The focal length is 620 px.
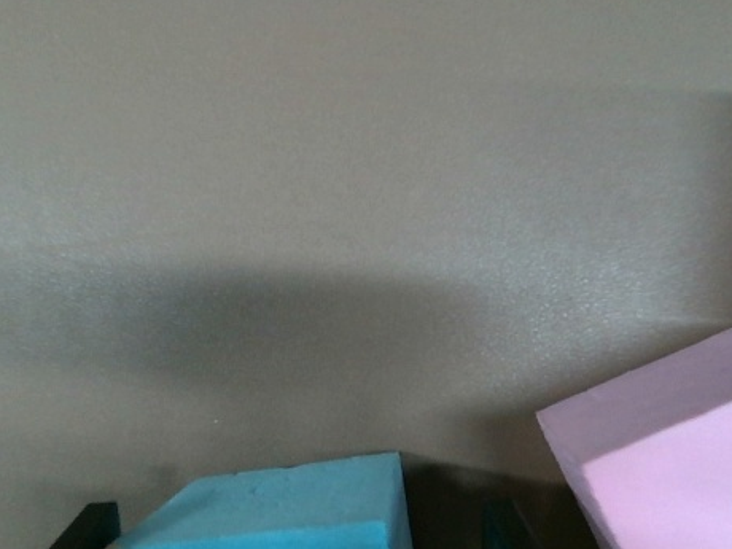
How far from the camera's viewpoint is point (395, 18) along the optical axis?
18.2 cm

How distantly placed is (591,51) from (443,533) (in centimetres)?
14.1

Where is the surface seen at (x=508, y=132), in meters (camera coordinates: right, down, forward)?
(0.040, -0.040, 0.177)

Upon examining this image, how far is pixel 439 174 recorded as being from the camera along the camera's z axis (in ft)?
0.584

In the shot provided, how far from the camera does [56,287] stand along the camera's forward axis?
0.188 metres

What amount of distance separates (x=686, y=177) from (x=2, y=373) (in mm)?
210

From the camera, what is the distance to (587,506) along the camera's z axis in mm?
134

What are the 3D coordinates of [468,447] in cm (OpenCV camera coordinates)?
(2.8, 4.8, 17.2)

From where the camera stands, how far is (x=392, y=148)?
180mm

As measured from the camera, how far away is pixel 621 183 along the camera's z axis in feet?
0.565

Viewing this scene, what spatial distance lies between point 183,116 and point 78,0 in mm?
54

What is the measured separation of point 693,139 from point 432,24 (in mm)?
79

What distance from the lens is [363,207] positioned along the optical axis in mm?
180

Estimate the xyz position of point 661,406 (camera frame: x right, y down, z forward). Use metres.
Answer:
(0.060, 0.027, 0.127)

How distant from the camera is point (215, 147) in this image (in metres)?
0.186

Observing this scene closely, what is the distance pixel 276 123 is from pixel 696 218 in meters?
0.121

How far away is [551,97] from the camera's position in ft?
0.577

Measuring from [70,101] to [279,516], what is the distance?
14.5 cm
